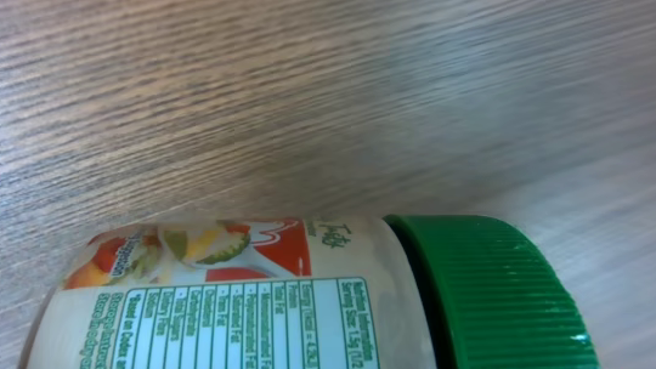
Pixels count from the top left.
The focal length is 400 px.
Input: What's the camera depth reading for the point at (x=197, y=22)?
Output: 14.2 cm.
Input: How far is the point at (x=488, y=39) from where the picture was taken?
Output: 18.2 cm.
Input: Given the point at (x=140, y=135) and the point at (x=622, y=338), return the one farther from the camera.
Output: The point at (x=622, y=338).
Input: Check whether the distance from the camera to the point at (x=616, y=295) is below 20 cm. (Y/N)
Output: N.
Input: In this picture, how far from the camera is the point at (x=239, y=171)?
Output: 15.8 cm.
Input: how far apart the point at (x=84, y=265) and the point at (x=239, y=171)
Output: 9.5 cm.
